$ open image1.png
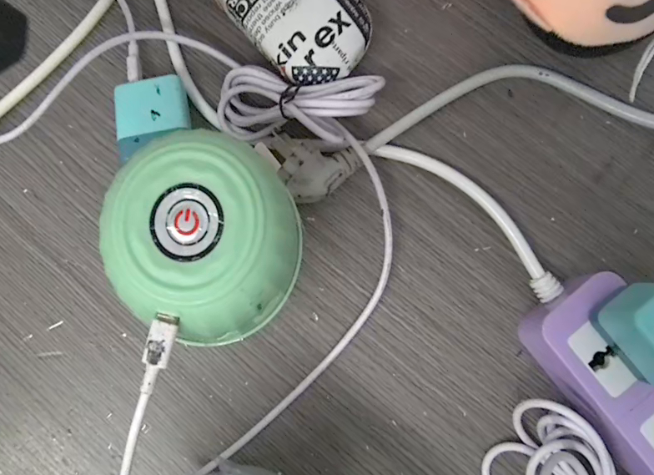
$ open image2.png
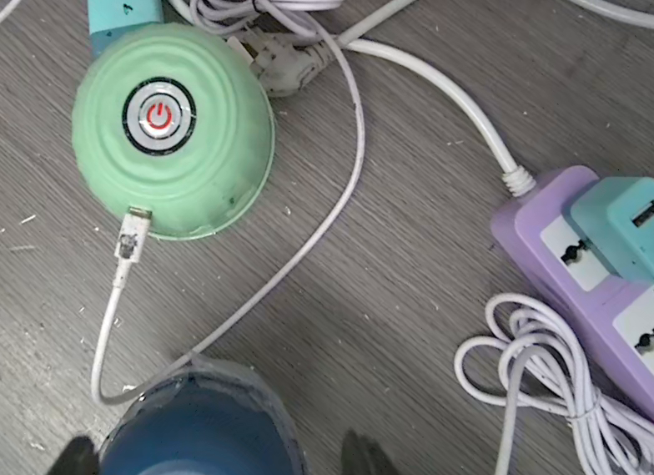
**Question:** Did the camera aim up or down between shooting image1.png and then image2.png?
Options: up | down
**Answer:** down

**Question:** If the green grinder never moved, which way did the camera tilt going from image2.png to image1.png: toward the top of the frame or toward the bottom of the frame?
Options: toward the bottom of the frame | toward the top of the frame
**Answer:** toward the top of the frame

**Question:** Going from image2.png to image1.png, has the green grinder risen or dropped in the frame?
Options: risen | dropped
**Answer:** dropped

